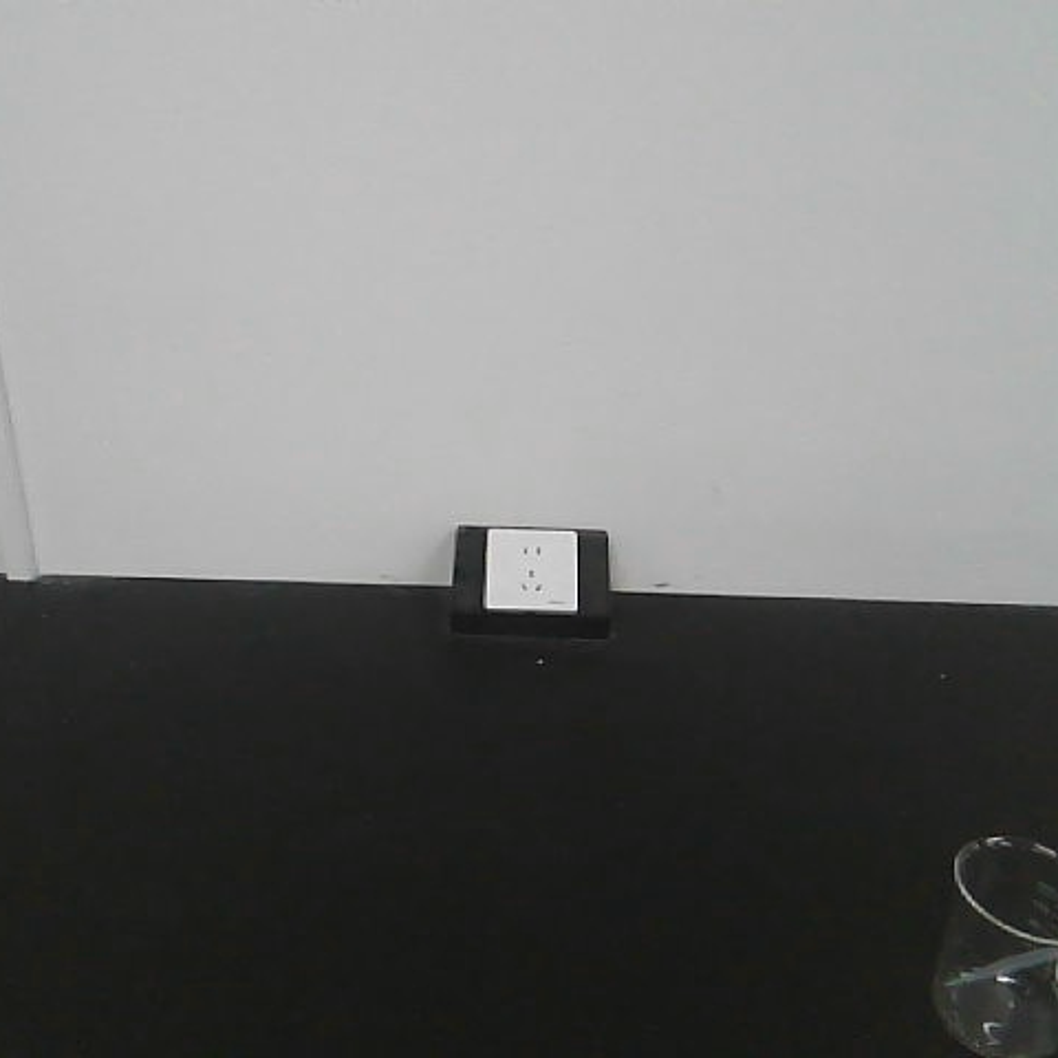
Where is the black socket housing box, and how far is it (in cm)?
(596, 613), 99.0 cm
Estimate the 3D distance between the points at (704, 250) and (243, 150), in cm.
40.3
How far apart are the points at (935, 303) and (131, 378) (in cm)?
72.6
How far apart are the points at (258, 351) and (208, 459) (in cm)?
11.9
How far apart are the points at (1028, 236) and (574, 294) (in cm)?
38.3
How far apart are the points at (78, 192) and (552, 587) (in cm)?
54.5
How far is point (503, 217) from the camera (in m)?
0.93
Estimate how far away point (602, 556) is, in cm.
102.9
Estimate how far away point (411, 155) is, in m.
0.91
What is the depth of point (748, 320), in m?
0.96
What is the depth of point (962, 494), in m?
1.02
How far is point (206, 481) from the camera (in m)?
1.05
